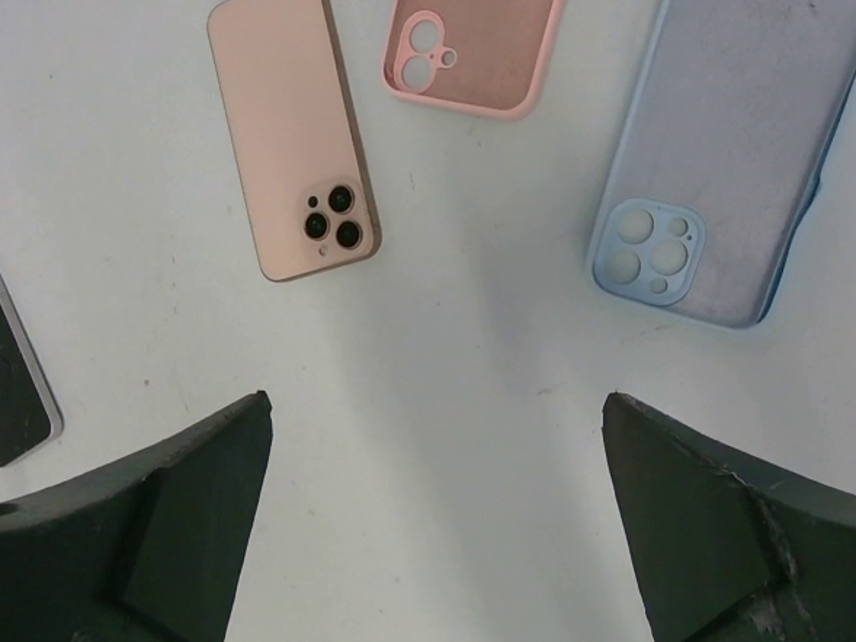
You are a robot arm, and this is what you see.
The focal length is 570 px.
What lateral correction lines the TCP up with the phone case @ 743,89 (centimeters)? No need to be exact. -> right by 13cm
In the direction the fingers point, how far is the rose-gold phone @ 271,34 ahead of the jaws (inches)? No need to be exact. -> 9in
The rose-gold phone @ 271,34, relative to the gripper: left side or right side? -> left
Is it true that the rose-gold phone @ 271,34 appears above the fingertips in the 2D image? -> yes
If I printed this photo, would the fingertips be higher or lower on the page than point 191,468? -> higher
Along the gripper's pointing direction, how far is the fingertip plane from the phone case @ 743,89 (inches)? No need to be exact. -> 6in
